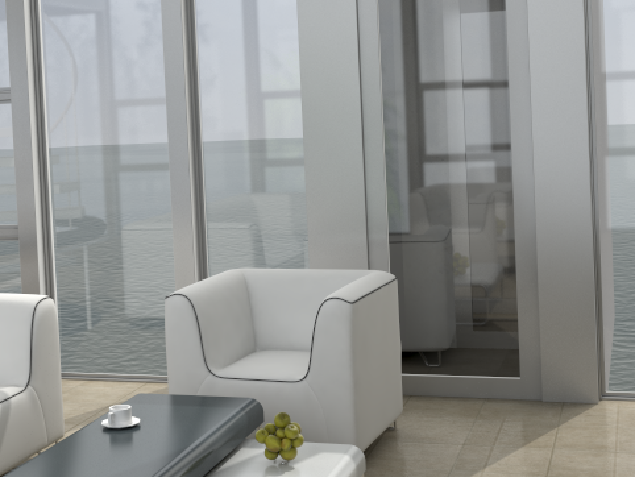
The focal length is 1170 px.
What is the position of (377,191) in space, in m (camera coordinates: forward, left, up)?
(5.79, -0.29, 0.23)

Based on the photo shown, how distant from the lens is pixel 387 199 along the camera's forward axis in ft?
19.0

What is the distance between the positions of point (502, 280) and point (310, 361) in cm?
143

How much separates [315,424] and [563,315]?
5.09ft

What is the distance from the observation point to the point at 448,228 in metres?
5.73

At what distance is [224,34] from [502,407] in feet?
7.52

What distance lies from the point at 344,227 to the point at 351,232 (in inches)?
1.6

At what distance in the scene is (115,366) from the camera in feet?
20.9

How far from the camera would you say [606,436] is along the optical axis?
16.7ft

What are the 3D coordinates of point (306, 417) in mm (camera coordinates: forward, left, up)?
(4647, 48, -695)

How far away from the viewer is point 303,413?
15.3 ft

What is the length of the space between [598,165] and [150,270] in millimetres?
2348

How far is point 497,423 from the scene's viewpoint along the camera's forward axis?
5335 millimetres

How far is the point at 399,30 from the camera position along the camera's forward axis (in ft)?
18.6

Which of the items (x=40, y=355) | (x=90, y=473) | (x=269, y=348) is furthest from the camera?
(x=269, y=348)

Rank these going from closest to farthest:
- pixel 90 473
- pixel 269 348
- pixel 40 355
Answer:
1. pixel 90 473
2. pixel 40 355
3. pixel 269 348

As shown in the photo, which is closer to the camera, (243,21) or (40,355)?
(40,355)

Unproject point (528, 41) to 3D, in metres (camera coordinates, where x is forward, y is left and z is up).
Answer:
(5.50, -0.98, 0.92)

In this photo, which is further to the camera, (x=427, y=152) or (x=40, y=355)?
(x=427, y=152)

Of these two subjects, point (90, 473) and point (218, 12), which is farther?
point (218, 12)

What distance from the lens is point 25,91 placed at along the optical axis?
6.19 meters

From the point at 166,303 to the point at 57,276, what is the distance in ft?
5.81

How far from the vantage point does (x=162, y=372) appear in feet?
20.7
